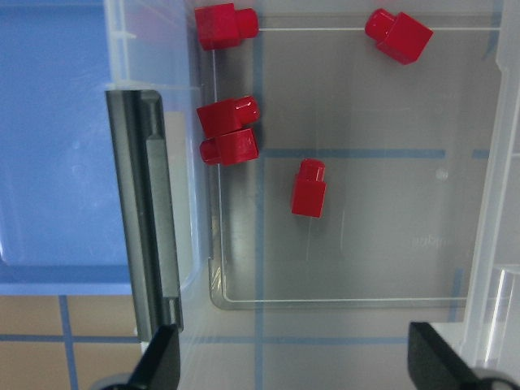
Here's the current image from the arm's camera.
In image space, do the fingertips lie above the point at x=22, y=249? No
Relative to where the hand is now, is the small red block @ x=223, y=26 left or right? Left
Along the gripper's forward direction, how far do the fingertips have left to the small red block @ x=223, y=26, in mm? 213 millimetres
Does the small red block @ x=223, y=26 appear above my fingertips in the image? Yes
